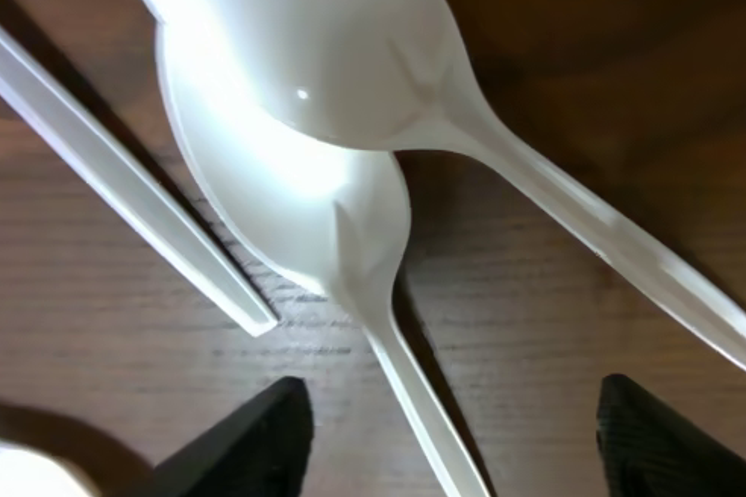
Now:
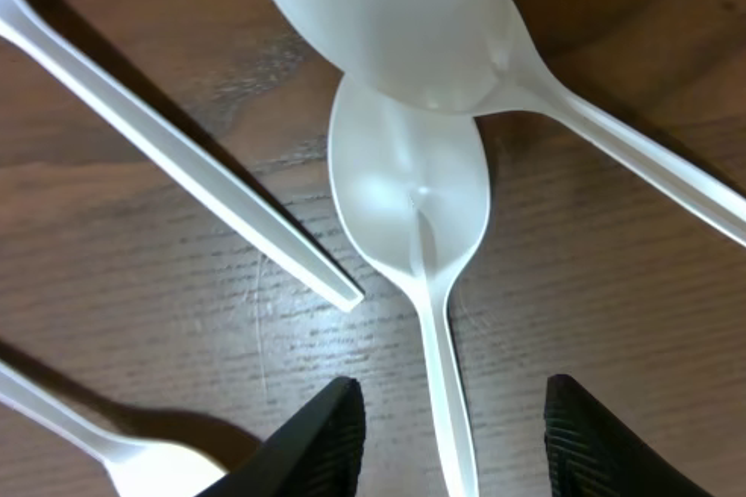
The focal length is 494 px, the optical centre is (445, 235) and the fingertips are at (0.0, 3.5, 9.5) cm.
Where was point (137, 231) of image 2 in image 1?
[12, 201]
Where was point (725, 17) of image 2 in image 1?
out of view
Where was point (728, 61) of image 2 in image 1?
out of view
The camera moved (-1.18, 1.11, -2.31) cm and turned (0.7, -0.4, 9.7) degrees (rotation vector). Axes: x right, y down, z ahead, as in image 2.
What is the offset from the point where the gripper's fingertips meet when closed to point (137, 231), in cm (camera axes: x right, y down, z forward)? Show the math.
Match in image 1: (12, 201)
Lens distortion: small
Corrected for the turn = (12, 201) rotated by (-0.7, 0.4, -9.7) degrees = (19, 280)
Parallax in x = 19 − 137 = -118 px
Pixels from centre = 19 − 445 = -426 px
Depth = (focal length × move right − pixels from centre × move ahead) ÷ parallax = (494 × (-1.18) − (-426) × (-2.31)) ÷ (-118) = (-582.92 − 984.06) ÷ (-118) = -1566.98 ÷ (-118) = 13.3 cm
Right of the camera = (x − centre x) × depth ÷ focal length = (137 − 445) × 13.3 ÷ 494 = -8.3 cm
Down from the camera = (y − centre y) × depth ÷ focal length = (231 − 235) × 13.3 ÷ 494 = -0.1 cm
Offset = (right, down, depth) − fingertips = (-8.3, -0.1, 13.3) − (0.0, 3.5, 9.5) = (-8.3, -3.6, 3.8) cm
If I closed now, would that point be between the fingertips? no
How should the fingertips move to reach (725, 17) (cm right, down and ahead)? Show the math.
Match in image 1: out of view, so can't triangulate
Depth ≈ 11.5 cm
Right of the camera = (x − centre x) × depth ÷ focal length = (725 − 445) × 11.5 ÷ 494 = 6.5 cm
Down from the camera = (y − centre y) × depth ÷ focal length = (17 − 235) × 11.5 ÷ 494 = -5.1 cm
Offset = (right, down, depth) − fingertips = (6.5, -5.1, 11.5) − (0.0, 3.5, 9.5) = (6.5, -8.6, 2.0) cm
If I closed now, would that point be between the fingertips? no
